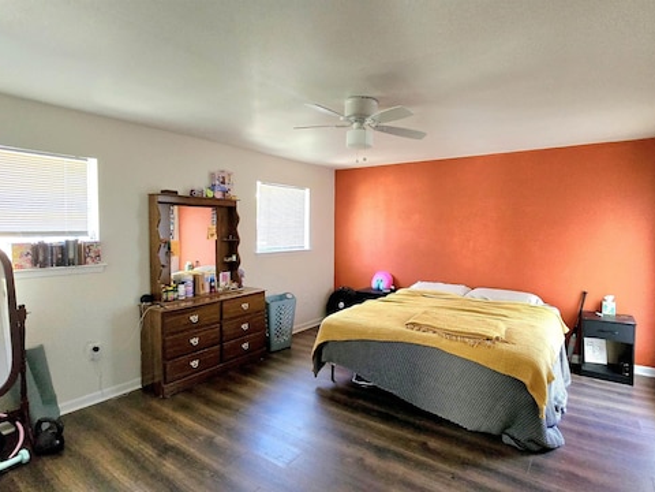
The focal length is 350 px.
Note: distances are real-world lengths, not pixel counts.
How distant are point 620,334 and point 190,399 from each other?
4.00 meters

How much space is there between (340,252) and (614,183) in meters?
3.74

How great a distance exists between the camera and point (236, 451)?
7.81 ft

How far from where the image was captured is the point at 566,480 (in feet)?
6.13

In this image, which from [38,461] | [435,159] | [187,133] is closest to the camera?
[38,461]

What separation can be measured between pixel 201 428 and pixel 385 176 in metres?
3.80

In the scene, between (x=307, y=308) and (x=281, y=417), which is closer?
(x=281, y=417)

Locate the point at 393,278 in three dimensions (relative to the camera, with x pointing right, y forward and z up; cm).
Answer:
(101, 506, -48)

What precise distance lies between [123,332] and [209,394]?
3.20ft

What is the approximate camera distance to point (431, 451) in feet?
7.32

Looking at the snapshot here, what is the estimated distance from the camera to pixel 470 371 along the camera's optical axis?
2378 mm

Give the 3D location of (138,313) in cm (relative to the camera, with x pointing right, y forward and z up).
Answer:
(-174, 350, -63)

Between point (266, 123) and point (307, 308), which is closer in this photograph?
point (266, 123)

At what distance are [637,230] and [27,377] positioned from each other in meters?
5.48

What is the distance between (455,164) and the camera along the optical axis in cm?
436

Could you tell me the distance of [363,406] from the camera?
2882 mm

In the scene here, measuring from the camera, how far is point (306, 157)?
472 centimetres

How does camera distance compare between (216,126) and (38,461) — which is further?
(216,126)

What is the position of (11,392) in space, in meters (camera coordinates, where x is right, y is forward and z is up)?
(-2.28, 2.85, -1.08)

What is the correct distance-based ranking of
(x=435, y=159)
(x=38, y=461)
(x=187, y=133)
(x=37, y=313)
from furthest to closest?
(x=435, y=159) → (x=187, y=133) → (x=37, y=313) → (x=38, y=461)

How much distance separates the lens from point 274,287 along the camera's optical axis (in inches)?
188

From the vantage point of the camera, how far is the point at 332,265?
574 cm

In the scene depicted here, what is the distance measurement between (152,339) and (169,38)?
8.33 feet
